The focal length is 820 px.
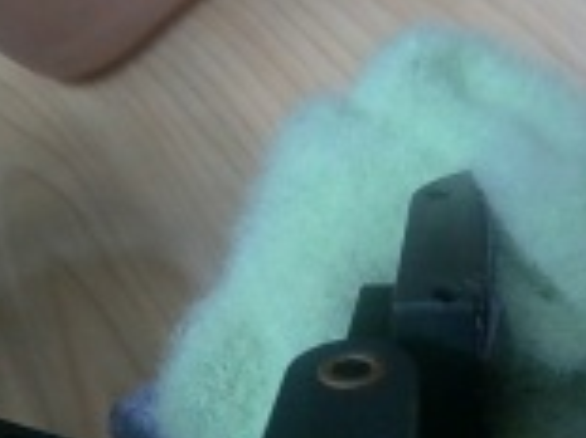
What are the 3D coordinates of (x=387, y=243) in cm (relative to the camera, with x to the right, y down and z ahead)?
(1.1, 0.3, 9.2)

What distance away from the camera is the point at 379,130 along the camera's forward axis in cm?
9.5

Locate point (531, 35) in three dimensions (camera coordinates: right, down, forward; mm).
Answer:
(55, -43, 184)

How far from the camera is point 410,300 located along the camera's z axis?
7.2 cm

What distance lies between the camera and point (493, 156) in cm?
8.9

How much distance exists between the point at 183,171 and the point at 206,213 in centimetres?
1.7

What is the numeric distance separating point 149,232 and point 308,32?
0.066 m

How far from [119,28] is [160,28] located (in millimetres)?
12

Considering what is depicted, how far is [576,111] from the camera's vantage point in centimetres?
9.2

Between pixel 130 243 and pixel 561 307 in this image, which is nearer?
pixel 561 307

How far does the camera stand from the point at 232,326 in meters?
0.099

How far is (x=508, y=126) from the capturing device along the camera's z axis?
0.296 ft

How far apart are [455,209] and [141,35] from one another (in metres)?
0.181

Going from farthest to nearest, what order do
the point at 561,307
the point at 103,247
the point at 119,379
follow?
the point at 103,247 > the point at 119,379 > the point at 561,307

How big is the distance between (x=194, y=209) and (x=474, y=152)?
0.131 metres

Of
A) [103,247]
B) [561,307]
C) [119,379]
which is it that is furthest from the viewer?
[103,247]

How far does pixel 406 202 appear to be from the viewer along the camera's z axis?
0.301 feet

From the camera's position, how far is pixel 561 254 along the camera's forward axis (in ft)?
0.272

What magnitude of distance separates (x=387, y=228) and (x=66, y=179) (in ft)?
0.552

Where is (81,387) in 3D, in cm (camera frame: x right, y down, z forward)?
(-4.8, 3.9, 20.8)

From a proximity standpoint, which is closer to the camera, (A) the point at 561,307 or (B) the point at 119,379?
(A) the point at 561,307

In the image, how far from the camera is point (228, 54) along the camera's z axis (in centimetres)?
23.3
